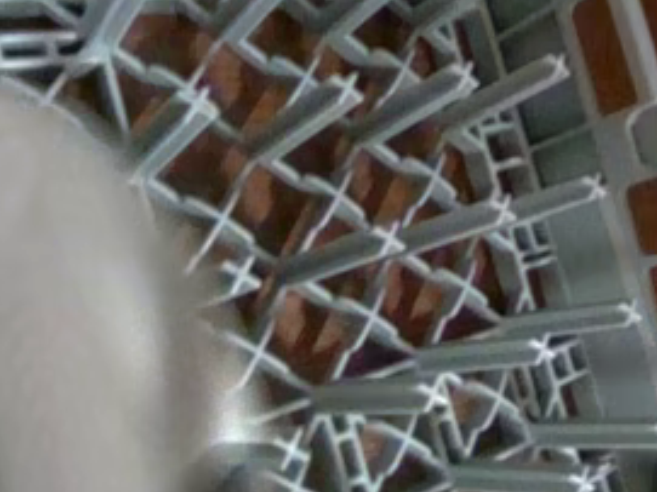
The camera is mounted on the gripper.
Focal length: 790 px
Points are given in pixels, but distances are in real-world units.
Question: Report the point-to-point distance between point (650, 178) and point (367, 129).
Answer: Around 14.3 cm

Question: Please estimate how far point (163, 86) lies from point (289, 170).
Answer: Around 6.3 cm

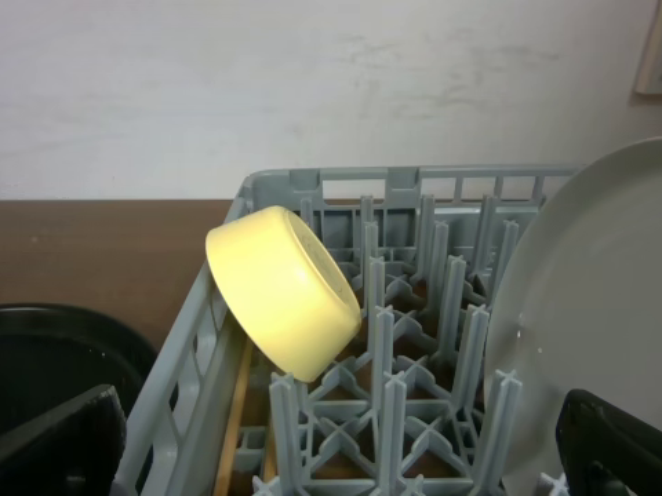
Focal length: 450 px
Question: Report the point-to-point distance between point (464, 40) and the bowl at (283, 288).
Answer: Around 44.4 cm

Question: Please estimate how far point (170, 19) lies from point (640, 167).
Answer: Around 53.3 cm

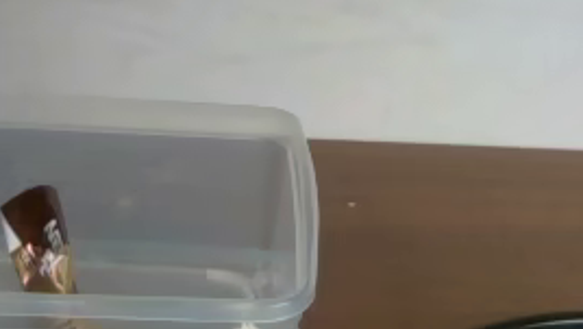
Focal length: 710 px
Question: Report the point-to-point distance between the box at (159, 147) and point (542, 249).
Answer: Around 27.7 cm

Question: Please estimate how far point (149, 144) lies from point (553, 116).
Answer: Around 40.3 cm

